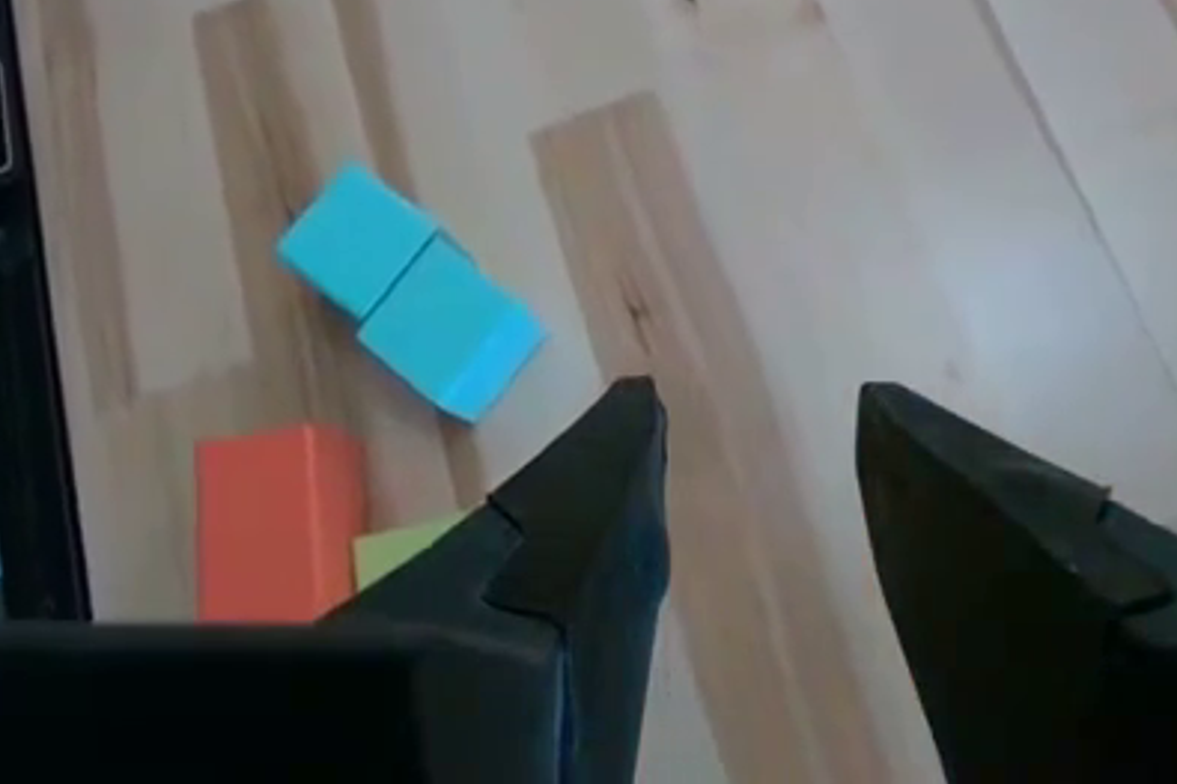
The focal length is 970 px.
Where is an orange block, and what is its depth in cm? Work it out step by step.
Location: (275, 520)
Opposite edges: (199, 525), (363, 521)
Size in pixels = √((363 − 199)² + (525 − 521)²) = 164 px
Physical size ≈ 3.5 cm
Depth = focal length × physical size ÷ size in pixels = 970 × 3.5 ÷ 164 = 20.7 cm
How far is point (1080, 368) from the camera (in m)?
0.24
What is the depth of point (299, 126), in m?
0.28
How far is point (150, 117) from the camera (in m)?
0.28
